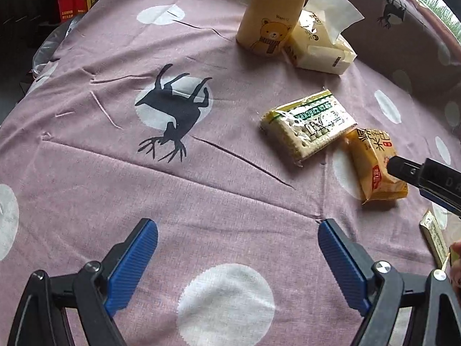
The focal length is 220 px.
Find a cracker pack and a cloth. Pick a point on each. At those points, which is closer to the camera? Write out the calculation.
Cracker pack: pixel (308, 126), depth ~ 20.2 cm
Cloth: pixel (96, 178), depth ~ 13.6 cm
Compare the depths: 13.6 < 20.2
Answer: cloth
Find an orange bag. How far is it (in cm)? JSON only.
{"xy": [376, 170], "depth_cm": 19.1}
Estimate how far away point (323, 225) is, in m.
0.11
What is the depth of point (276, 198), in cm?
17.6
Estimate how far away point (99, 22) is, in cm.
22.2
